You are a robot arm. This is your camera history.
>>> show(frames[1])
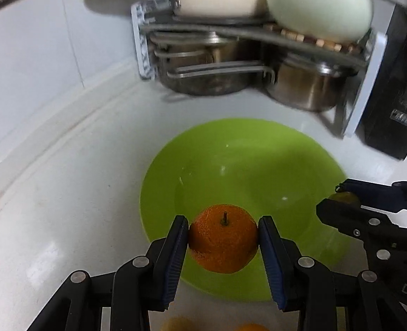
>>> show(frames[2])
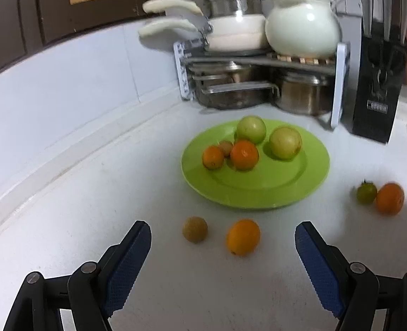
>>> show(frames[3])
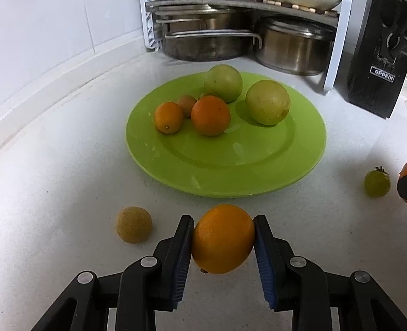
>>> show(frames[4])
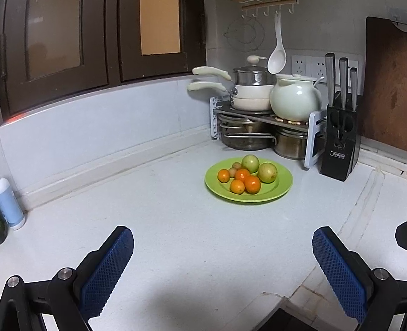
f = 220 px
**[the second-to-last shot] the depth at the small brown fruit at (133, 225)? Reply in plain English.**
Looks like 14.6 centimeters.

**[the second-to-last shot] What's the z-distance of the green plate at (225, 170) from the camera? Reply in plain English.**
19.0 centimeters, roughly.

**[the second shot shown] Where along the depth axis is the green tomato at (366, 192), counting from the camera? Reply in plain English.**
Close to 21.3 centimeters.

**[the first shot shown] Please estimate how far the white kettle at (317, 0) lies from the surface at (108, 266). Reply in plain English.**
Around 35.9 centimeters, point to point.

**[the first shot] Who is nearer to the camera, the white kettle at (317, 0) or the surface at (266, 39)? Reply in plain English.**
The white kettle at (317, 0) is the nearer one.

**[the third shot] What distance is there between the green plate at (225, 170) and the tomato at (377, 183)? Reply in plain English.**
About 14.6 centimeters, straight-line.

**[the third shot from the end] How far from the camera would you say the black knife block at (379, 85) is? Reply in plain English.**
26.9 centimeters or so.

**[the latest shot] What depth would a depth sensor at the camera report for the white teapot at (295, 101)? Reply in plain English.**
Somewhere near 53.6 centimeters.

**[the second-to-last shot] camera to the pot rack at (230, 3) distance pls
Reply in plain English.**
It's 27.4 centimeters away.

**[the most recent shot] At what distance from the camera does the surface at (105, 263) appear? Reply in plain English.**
That's 8.1 centimeters.

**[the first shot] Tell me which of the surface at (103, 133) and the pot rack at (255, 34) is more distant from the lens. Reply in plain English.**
Farther: the surface at (103, 133)

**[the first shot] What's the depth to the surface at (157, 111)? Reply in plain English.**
It's roughly 34.5 centimeters from the lens.

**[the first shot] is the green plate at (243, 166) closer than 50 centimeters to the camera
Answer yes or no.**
Yes

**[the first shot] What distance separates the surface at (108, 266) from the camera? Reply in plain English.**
It's roughly 17.7 centimeters from the lens.

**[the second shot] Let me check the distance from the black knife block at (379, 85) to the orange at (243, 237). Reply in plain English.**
Roughly 35.0 centimeters in a straight line.

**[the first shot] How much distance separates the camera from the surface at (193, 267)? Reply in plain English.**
Somewhere near 16.1 centimeters.

